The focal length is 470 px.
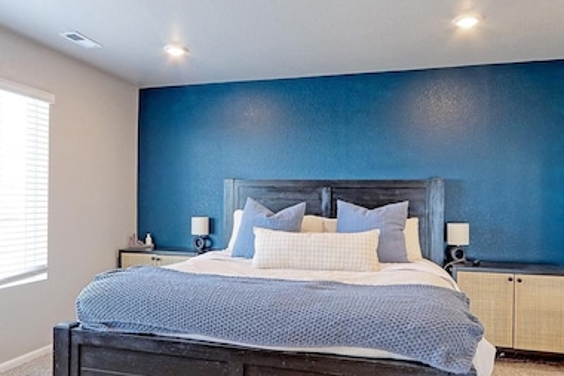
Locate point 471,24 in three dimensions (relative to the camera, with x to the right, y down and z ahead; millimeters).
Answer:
(1226, -1054, 3069)

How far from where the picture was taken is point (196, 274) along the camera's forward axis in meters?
2.62

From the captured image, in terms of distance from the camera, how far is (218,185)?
4.66 m

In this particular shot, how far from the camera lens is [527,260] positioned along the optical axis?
152 inches

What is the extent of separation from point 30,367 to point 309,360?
243cm

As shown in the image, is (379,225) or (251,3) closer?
(251,3)

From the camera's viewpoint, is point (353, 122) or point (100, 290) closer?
point (100, 290)

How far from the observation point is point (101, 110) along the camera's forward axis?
14.2 feet

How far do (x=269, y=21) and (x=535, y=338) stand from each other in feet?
9.66

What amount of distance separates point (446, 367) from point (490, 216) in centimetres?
253

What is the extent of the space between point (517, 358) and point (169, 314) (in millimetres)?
2897

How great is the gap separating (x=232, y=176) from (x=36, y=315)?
6.81 ft

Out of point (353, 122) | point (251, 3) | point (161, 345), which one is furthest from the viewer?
point (353, 122)

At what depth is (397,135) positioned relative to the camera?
4174mm

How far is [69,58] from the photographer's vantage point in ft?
12.7

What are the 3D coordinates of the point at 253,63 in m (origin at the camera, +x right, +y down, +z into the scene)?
(-0.25, -1.06, 4.02)

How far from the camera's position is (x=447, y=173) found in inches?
160

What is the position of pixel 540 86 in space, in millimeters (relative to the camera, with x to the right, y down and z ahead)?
(2129, -825, 3874)

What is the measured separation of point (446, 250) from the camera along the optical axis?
3.98 m

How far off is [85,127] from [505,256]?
3780 millimetres

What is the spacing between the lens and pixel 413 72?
415 centimetres

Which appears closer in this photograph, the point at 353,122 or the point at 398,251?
the point at 398,251

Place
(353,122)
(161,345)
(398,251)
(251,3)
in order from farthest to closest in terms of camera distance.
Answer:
1. (353,122)
2. (398,251)
3. (251,3)
4. (161,345)
